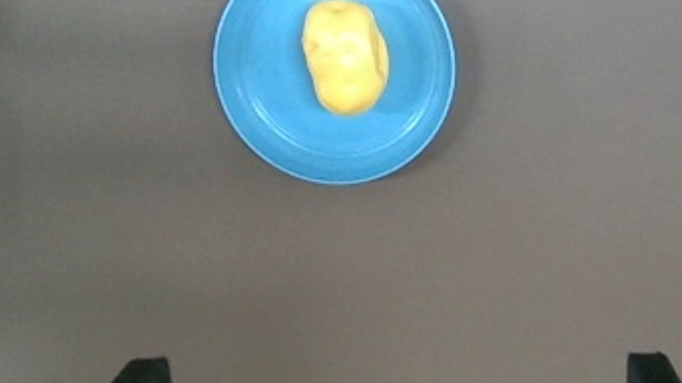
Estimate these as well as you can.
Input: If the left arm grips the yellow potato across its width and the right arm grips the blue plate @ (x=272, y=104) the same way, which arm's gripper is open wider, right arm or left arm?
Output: Right arm.
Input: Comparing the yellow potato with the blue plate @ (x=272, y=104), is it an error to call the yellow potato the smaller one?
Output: No.
